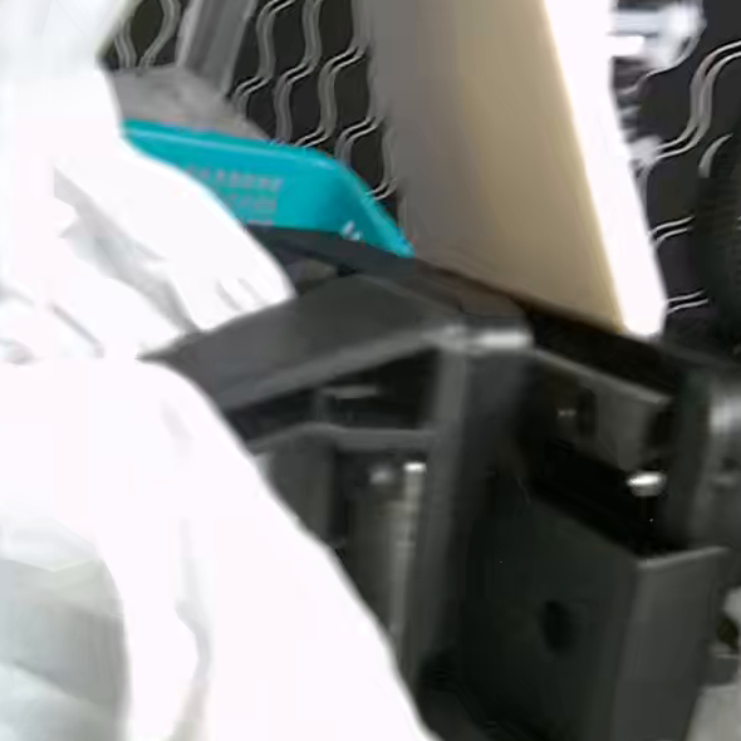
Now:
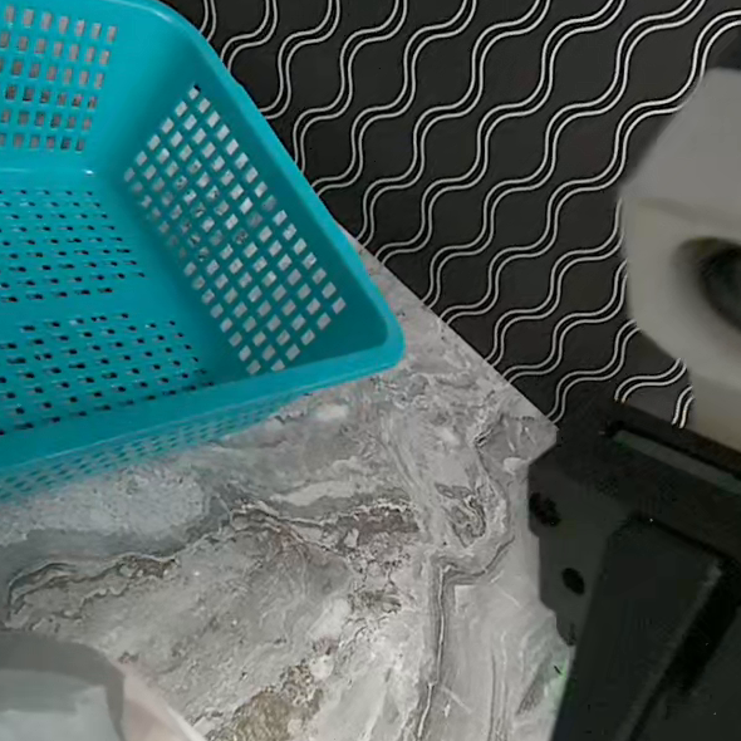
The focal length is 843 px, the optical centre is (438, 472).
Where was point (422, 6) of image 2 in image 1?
hidden
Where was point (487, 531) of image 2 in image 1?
hidden
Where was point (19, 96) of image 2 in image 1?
hidden
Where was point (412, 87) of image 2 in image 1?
hidden
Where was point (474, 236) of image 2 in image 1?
hidden
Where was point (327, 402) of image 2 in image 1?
hidden
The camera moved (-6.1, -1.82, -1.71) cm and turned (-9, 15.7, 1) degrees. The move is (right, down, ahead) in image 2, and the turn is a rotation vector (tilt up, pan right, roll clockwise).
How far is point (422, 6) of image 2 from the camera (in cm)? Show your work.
Match in image 1: hidden, so can't triangulate
Depth ~ 66.4 cm
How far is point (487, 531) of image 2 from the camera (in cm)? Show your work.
Match in image 1: hidden, so can't triangulate
Depth ~ 62.1 cm
